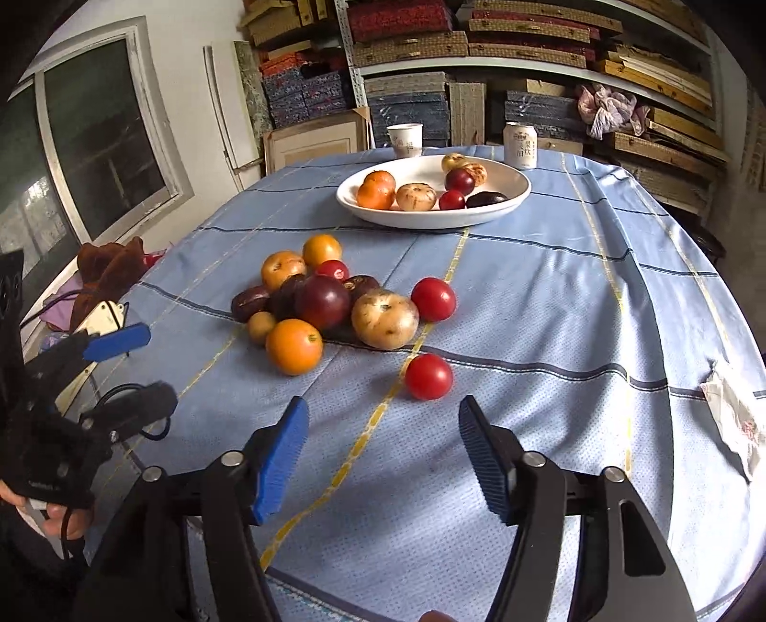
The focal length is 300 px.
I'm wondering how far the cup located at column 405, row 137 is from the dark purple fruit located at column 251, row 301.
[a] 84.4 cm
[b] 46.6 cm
b

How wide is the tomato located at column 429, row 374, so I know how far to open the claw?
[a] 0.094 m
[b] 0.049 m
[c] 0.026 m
c

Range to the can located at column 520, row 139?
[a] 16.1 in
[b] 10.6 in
a

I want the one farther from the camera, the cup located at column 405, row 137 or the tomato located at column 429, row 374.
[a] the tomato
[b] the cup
b

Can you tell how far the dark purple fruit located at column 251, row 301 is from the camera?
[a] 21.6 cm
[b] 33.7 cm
a

